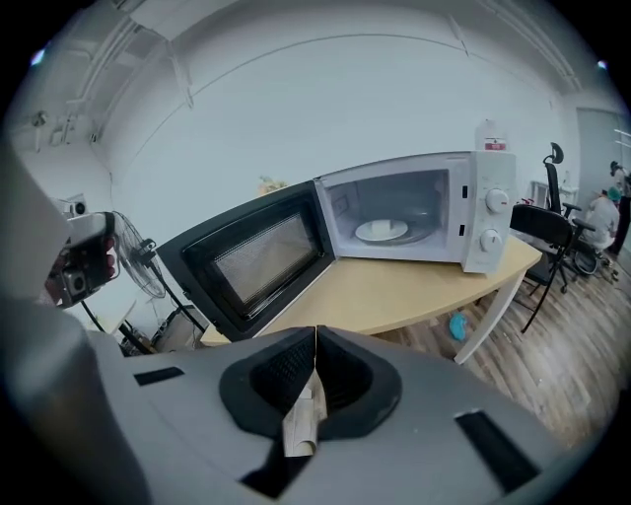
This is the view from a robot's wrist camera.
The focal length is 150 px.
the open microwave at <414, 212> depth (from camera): 48.1 centimetres
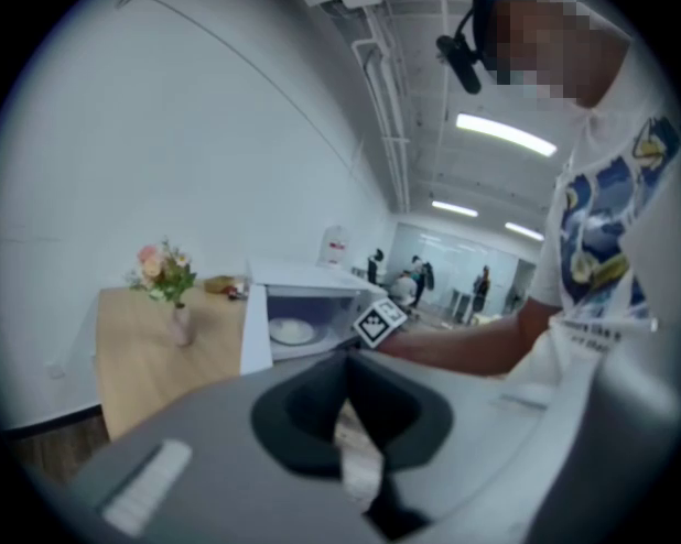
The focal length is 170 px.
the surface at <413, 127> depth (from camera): 216.7 centimetres
